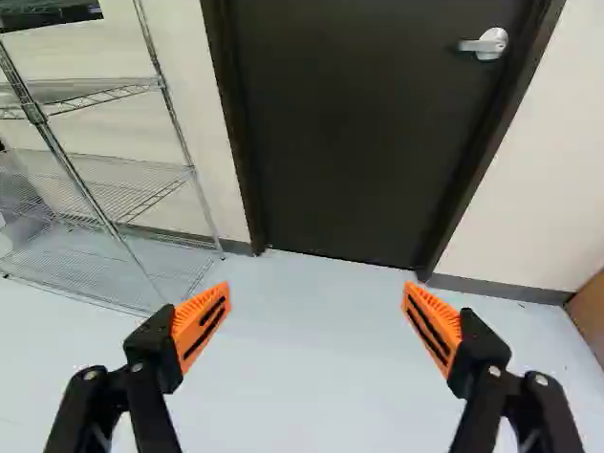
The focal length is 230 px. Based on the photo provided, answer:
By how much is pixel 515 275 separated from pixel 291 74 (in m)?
1.370

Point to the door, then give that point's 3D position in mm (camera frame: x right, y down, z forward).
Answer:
(350,141), at (198, -345, 939)

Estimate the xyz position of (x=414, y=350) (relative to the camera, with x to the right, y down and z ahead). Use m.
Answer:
(0.494, 0.546, 0.953)

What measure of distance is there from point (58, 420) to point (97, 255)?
5.664ft

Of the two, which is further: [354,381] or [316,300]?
[316,300]

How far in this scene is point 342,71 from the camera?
80.7 centimetres

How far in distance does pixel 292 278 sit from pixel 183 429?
73.7 cm

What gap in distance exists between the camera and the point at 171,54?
0.851 m

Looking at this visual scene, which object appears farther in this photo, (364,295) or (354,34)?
(364,295)

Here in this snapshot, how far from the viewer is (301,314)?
42.81 inches

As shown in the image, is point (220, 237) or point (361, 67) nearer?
point (361, 67)

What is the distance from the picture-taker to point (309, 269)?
1.297 meters

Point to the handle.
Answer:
(487, 45)

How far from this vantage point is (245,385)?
2.837 feet

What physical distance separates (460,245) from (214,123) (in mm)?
1224

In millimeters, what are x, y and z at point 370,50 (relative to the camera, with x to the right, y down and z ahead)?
(224, -577, 754)

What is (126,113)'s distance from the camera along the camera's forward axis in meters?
1.007

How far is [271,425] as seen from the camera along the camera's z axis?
2.519ft

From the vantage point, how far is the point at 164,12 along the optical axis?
0.781m
